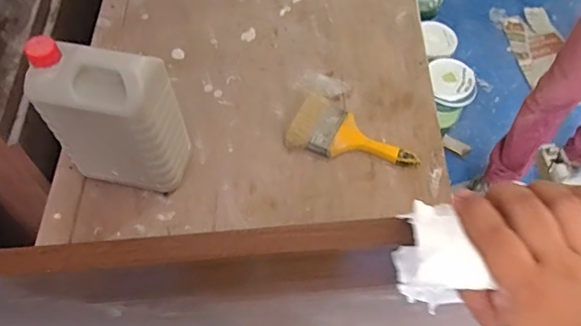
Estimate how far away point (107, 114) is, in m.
0.660
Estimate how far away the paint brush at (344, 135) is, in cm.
82.8
